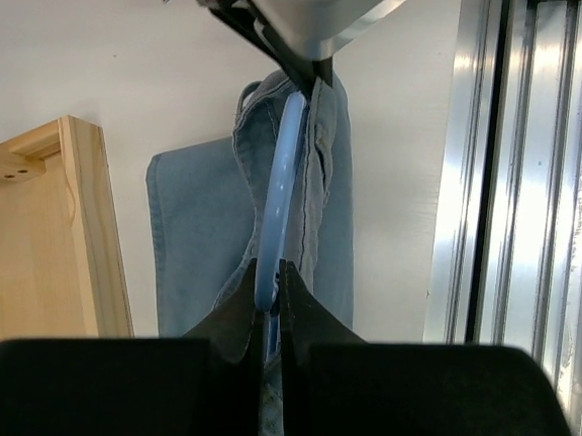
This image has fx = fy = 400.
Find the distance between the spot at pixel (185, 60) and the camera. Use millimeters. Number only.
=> 452
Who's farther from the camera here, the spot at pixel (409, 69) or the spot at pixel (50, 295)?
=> spot at pixel (50, 295)
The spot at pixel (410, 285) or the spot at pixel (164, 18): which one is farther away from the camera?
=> spot at pixel (164, 18)
